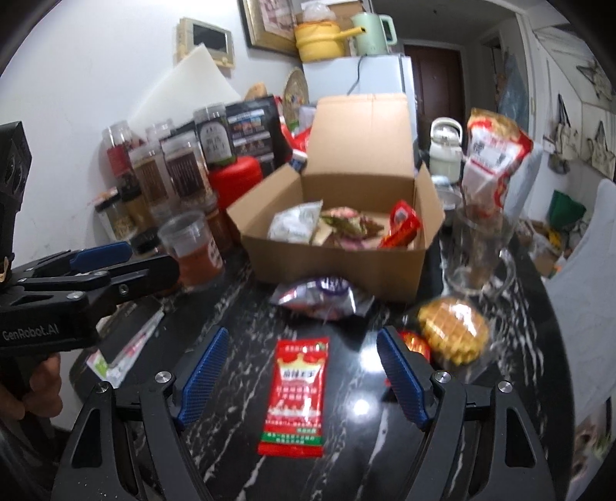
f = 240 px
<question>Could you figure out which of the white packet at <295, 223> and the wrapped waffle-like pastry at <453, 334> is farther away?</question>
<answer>white packet</answer>
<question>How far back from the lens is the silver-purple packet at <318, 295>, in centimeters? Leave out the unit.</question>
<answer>27.7</answer>
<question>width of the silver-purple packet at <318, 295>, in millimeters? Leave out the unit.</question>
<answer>53</answer>
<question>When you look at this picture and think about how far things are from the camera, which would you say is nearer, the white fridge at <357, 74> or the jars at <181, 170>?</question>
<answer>jars</answer>
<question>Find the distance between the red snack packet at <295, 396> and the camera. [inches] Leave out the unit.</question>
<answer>8.1</answer>
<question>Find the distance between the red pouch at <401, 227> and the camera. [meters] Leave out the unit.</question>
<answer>0.288</answer>
